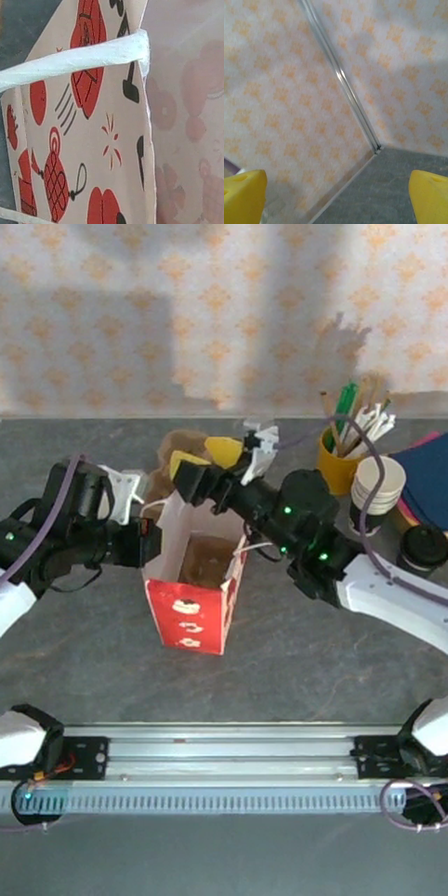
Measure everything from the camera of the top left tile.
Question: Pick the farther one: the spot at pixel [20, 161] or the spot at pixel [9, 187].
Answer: the spot at pixel [9, 187]

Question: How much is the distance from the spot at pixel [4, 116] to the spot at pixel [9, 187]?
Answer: 6.0 centimeters

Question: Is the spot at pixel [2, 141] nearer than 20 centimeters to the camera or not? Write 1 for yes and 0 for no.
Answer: 0

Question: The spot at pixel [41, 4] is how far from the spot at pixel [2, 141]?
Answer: 14.6 centimeters

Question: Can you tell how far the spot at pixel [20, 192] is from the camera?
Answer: 27.7 centimeters

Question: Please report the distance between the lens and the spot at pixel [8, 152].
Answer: 30.4 centimeters

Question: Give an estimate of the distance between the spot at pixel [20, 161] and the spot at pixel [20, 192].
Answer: 2.6 centimeters

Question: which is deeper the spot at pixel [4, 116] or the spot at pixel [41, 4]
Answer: the spot at pixel [41, 4]

